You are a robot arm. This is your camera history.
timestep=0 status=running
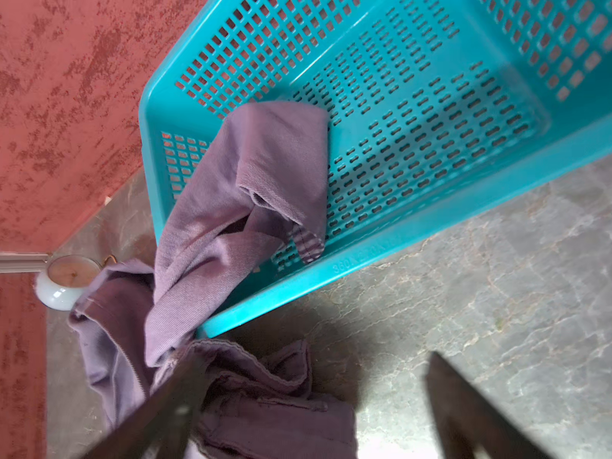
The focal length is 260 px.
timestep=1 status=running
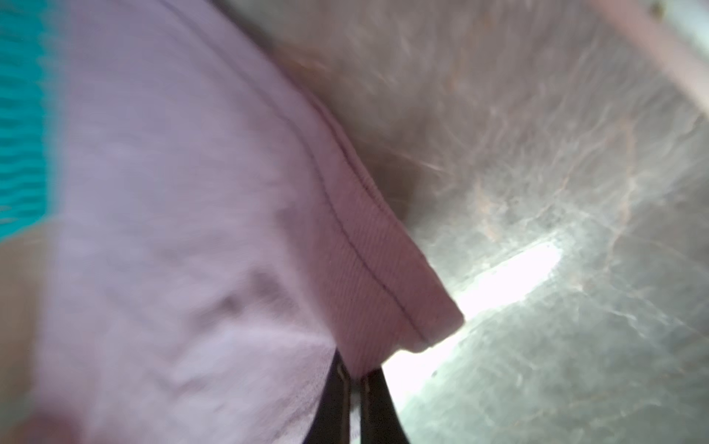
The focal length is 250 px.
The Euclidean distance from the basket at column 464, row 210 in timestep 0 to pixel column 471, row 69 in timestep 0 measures 16.3 centimetres.
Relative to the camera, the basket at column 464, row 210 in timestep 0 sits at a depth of 11.7 centimetres.
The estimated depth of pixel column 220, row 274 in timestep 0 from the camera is 21.2 centimetres.
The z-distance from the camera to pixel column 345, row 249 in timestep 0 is 14.7 centimetres.
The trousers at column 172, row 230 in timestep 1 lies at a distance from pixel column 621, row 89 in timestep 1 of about 20.3 centimetres.
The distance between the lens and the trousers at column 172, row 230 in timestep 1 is 13.7 centimetres.
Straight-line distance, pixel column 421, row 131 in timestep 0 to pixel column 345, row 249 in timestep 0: 14.7 centimetres.
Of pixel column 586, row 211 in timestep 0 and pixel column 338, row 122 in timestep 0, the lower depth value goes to pixel column 586, row 211 in timestep 0.
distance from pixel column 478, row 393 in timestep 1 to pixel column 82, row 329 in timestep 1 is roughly 27.1 centimetres
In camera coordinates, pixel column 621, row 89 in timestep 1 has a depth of 8.6 centimetres.
